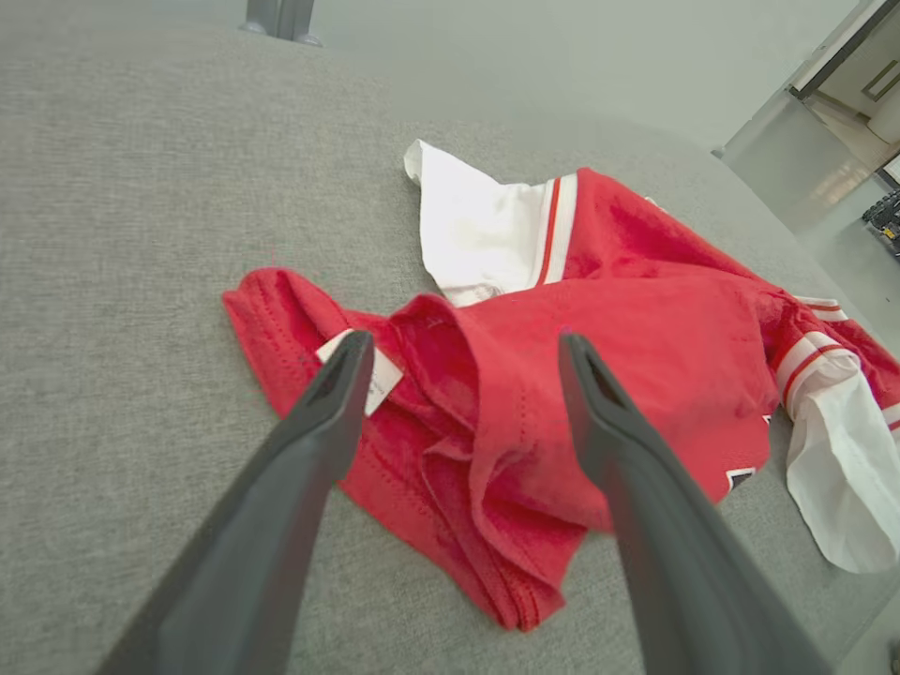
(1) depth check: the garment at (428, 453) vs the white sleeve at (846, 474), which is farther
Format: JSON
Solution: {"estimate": "white sleeve"}
